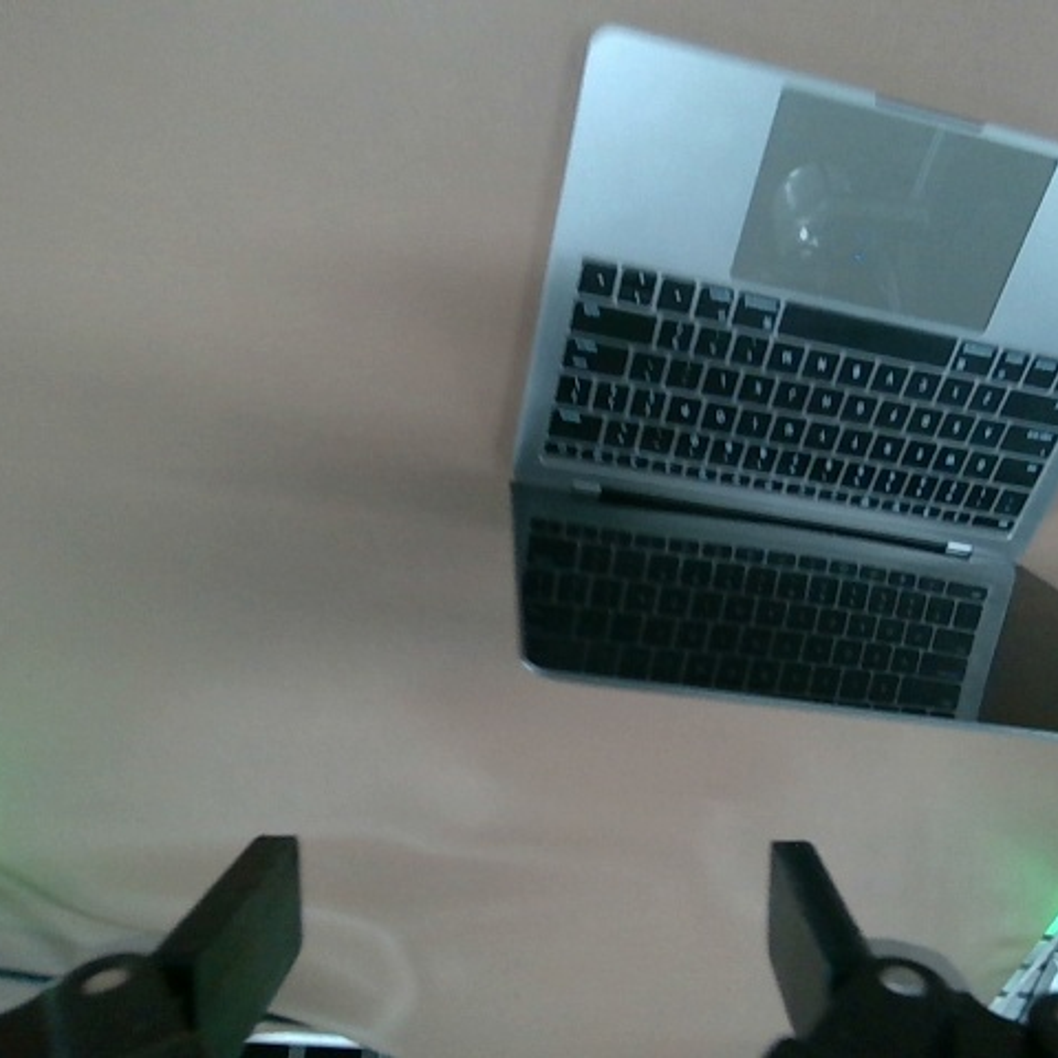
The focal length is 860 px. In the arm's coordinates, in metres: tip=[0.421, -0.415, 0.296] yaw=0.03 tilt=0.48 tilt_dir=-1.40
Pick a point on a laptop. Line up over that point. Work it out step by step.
Laptop: pixel (849, 395)
Spot straight below the gripper: (521, 342)
Gap right in the picture ≈ 0.165 m
Gap up in the picture ≈ -0.033 m
Picture right, in the arm's axes = (cos(yaw), sin(yaw)) = (cos(0.03), sin(0.03)) = (1.000, 0.030)
Picture up, in the arm's axes = (-sin(yaw), cos(yaw)) = (-0.030, 1.000)
Move = gap right × picture right + gap up × picture up = 0.165 × (1.000, 0.030) + (-0.033) × (-0.030, 1.000) = (0.166, -0.028) m
Target = tip + move = (0.421, -0.415) + (0.166, -0.028) = (0.587, -0.443) m
Distance to move = √(0.166² + (-0.028)²) = 0.168 m
Lined up already (within 0.02 m)? 0.168 ≥ 0.02, so no
